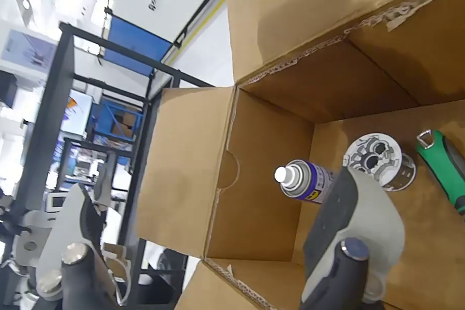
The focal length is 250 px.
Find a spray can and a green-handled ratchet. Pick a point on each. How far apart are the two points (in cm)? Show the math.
Spray can: pixel (304, 180), depth ≈ 25.6 cm
Green-handled ratchet: pixel (431, 148), depth ≈ 22.7 cm
Gap in the image plane ≈ 12.2 cm
Depth gap = 25.6 − 22.7 = 2.9 cm
Total distance = √(gap in the image plane² + depth gap²) = √(12.2² + 2.9²) = 12.5 cm
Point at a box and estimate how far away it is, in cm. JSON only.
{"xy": [401, 14], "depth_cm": 15.3}
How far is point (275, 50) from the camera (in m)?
0.255
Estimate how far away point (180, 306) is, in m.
0.282
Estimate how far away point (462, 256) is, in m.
0.206
